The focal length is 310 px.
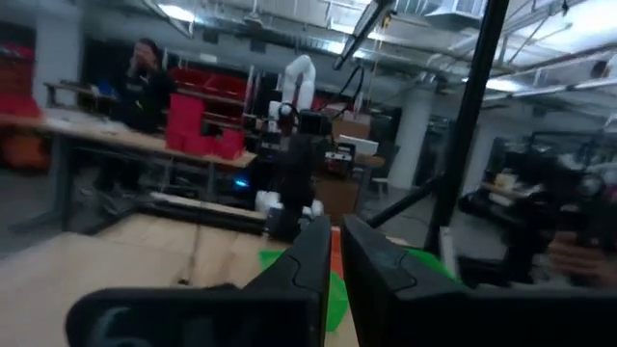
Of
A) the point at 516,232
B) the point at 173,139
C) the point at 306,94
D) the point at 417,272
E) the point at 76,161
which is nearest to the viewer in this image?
the point at 417,272

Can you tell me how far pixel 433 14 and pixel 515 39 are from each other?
1.22 metres

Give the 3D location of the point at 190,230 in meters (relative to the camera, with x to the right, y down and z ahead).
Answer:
(-0.269, 0.122, 0.696)

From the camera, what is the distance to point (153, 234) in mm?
636

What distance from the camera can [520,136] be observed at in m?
4.68

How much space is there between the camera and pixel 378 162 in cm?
236.5

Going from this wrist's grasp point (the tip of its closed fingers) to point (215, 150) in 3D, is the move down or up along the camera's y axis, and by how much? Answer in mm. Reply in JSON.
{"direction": "up", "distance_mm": 204}

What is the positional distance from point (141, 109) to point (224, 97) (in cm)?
141.8

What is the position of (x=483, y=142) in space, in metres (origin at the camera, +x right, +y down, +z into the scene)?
(2.633, -0.522, 4.725)

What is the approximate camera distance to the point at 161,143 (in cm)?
232.2

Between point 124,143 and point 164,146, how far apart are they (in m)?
0.26

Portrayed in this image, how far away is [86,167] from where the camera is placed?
3776 mm

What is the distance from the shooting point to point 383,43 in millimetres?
4555

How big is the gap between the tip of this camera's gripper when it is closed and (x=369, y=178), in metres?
2.40

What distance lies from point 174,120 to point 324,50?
3037mm

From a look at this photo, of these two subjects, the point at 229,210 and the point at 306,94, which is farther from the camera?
the point at 306,94

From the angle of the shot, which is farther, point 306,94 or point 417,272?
point 306,94

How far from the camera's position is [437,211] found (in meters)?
0.76

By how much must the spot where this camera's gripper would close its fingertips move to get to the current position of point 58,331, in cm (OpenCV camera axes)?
(-24.4, 12.5, 17.7)

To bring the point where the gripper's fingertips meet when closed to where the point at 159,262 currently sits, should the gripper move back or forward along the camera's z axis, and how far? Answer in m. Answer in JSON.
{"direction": "forward", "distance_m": 0.333}

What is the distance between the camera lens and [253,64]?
4.59 m

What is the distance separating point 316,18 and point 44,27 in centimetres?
370.6

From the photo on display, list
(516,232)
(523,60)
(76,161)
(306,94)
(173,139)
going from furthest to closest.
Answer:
(523,60) → (76,161) → (306,94) → (173,139) → (516,232)

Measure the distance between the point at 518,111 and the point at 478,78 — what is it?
4.86 meters

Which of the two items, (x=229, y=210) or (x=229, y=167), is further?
(x=229, y=167)

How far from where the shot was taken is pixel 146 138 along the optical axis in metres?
2.46

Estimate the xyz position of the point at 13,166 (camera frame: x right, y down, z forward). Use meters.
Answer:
(-3.371, -0.115, 3.498)
